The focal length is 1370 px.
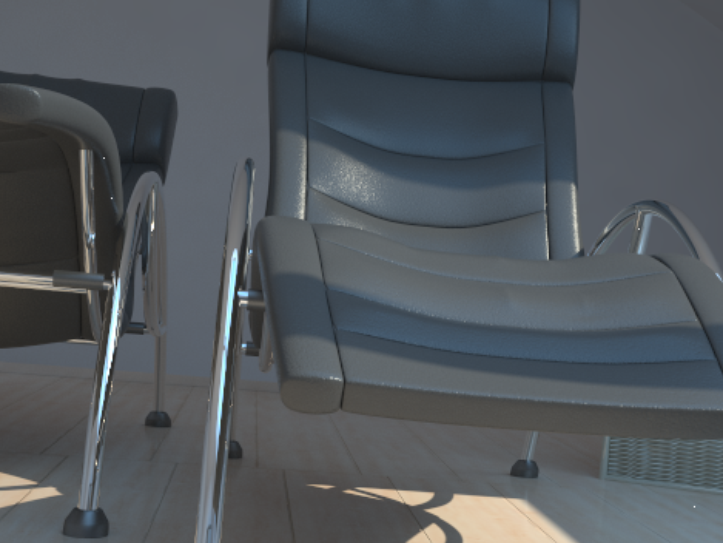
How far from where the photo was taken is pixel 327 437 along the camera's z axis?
4.08 meters

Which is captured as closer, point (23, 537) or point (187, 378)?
point (23, 537)

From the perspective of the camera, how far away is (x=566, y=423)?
1617 millimetres

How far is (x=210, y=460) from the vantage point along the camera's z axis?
1.80 metres

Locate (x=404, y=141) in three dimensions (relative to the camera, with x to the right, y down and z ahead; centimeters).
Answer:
(10, -29, 309)

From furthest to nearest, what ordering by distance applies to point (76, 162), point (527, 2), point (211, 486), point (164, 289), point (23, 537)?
point (164, 289), point (527, 2), point (76, 162), point (23, 537), point (211, 486)

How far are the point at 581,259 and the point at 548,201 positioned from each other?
888mm

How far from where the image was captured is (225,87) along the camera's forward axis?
560 cm

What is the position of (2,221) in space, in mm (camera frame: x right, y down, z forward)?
(-673, -92, 2667)

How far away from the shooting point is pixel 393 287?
187cm

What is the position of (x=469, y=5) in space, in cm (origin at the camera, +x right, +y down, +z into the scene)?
(26, -62, 325)

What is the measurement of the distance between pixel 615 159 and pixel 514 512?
309 centimetres

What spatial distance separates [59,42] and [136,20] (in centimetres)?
31

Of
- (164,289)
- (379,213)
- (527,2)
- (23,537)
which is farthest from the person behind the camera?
(164,289)

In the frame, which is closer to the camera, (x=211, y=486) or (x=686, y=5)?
(x=211, y=486)

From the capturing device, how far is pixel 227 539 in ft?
7.76

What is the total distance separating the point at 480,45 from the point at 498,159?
0.33 metres

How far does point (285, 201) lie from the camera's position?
9.44ft

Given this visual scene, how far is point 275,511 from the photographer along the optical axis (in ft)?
8.81

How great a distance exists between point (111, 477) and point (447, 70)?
1203 mm

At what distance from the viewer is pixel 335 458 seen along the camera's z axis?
141 inches

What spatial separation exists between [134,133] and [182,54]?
1.92 meters

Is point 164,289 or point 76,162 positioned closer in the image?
point 76,162
